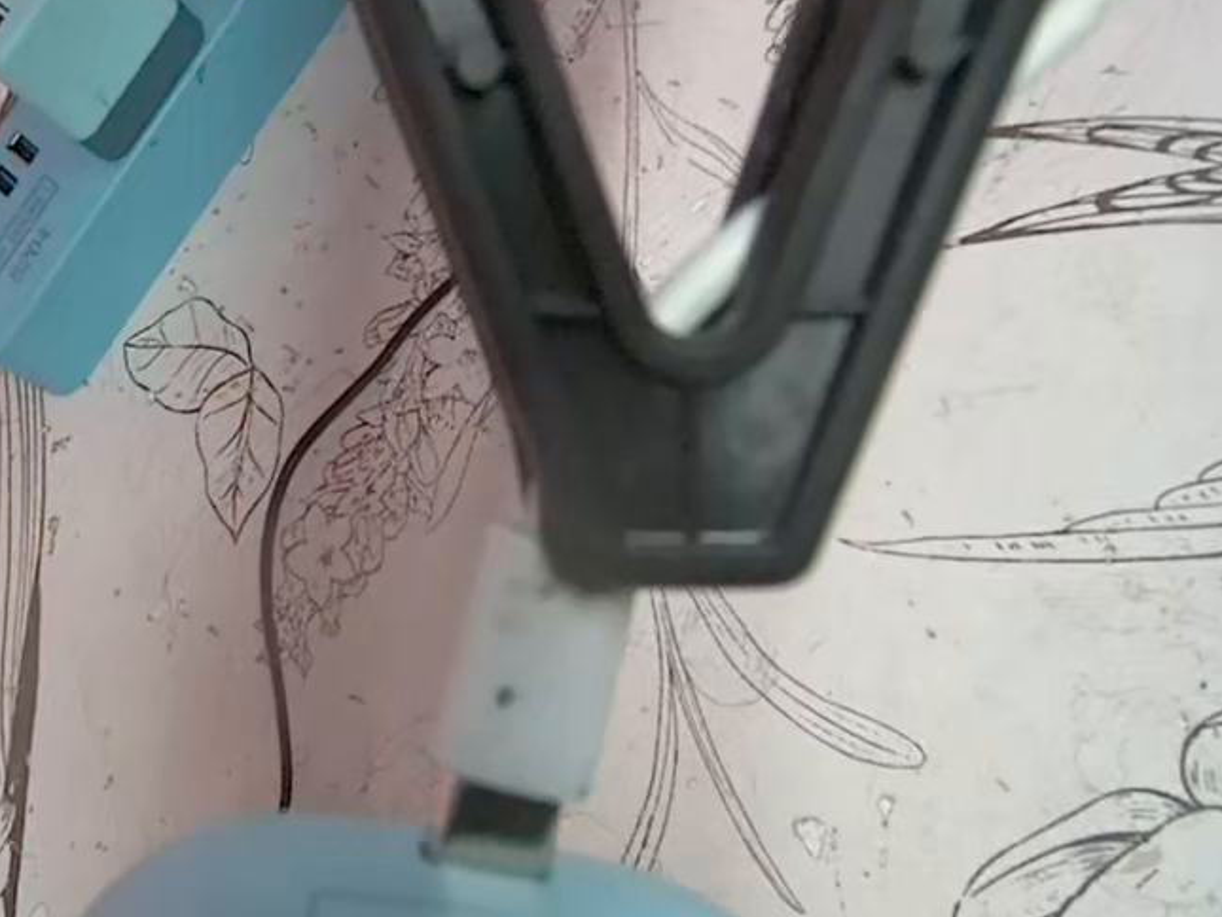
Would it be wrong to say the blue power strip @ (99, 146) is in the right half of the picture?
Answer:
yes
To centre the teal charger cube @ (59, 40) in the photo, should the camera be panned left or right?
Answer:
left
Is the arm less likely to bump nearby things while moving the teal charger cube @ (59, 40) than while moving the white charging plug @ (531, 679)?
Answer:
no
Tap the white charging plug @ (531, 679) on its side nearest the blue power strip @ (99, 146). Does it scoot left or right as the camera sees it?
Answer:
right
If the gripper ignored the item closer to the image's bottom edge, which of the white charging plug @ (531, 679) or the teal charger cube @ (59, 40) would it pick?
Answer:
the teal charger cube
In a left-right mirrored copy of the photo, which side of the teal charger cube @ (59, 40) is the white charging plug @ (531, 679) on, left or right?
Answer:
left
